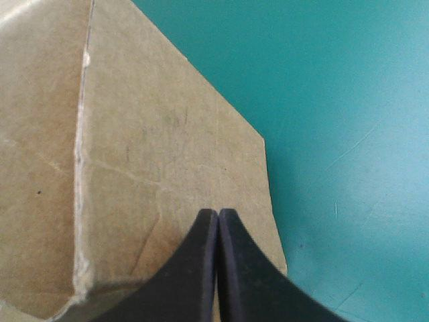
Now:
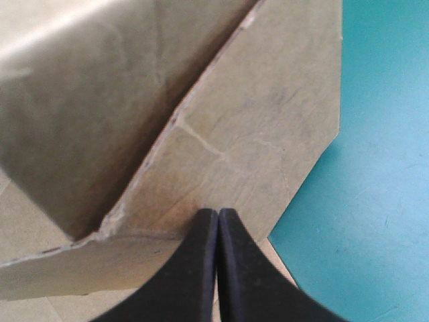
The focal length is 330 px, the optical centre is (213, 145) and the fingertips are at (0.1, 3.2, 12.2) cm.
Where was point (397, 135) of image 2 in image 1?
[324, 129]
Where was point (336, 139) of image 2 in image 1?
[267, 145]
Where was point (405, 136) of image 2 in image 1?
[331, 128]
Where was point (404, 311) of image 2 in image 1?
[368, 286]
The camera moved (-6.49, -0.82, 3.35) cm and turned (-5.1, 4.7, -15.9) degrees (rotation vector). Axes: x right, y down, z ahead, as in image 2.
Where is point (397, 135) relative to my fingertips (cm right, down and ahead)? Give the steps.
Match in image 1: (324, 129)
Lens distortion: small
Corrected for the turn = (324, 129) rotated by (5.1, -4.7, 15.9) degrees = (299, 127)
Parallax in x = 299 - 397 = -98 px
Pixels from centre = 299 - 213 = 86 px
Depth = (focal length * move right - pixels from centre * move ahead) / parallax = (330 * (-6.49) - 86 * 3.35) / (-98) = (-2141.7 - 288.1) / (-98) = -2429.8 / (-98) = 24.8 cm
Right of the camera ~ 13.6 cm
Down from the camera ~ -0.8 cm
From the fingertips = (right, down, depth) - fingertips = (13.6, -0.8, 24.8) - (0.1, 3.2, 12.2) = (13.5, -4.0, 12.6) cm
If I closed now, would that point be between the fingertips? no
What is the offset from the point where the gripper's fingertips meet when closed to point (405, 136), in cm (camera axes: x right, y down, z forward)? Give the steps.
Match in image 1: (331, 128)
Lens distortion: small
Corrected for the turn = (331, 128) rotated by (5.1, -4.7, 15.9) degrees = (306, 128)
Parallax in x = 306 - 405 = -99 px
Pixels from centre = 306 - 213 = 93 px
Depth = (focal length * move right - pixels from centre * move ahead) / parallax = (330 * (-6.49) - 93 * 3.35) / (-99) = (-2141.7 - 311.55) / (-99) = -2453.25 / (-99) = 24.8 cm
Right of the camera ~ 14.2 cm
Down from the camera ~ -0.7 cm
From the fingertips = (right, down, depth) - fingertips = (14.2, -0.7, 24.8) - (0.1, 3.2, 12.2) = (14.1, -3.9, 12.6) cm
If I closed now, would that point be between the fingertips? no
